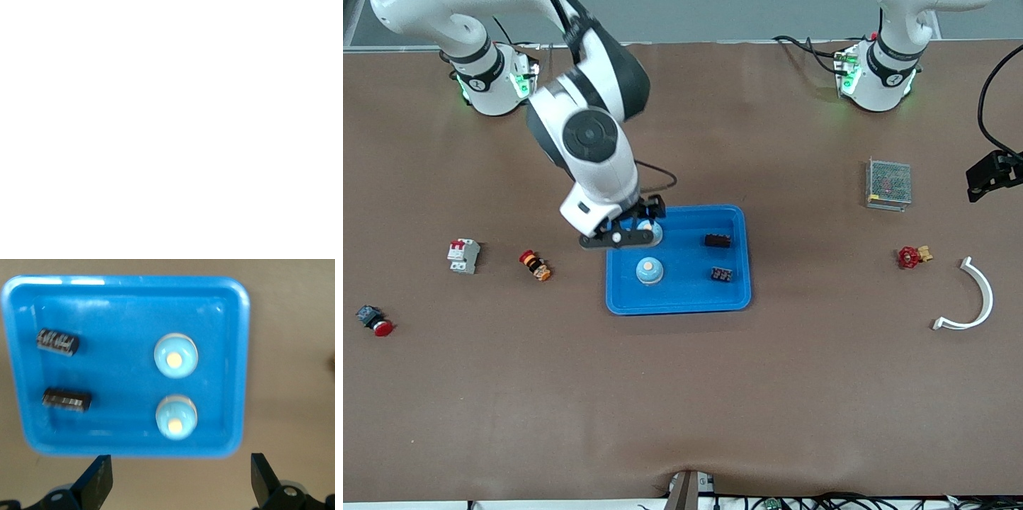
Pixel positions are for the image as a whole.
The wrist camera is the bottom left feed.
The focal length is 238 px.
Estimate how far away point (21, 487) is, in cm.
42.3
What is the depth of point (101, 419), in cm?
38.9
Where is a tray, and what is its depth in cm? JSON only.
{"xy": [241, 365], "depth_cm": 33.7}
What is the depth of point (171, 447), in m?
0.371
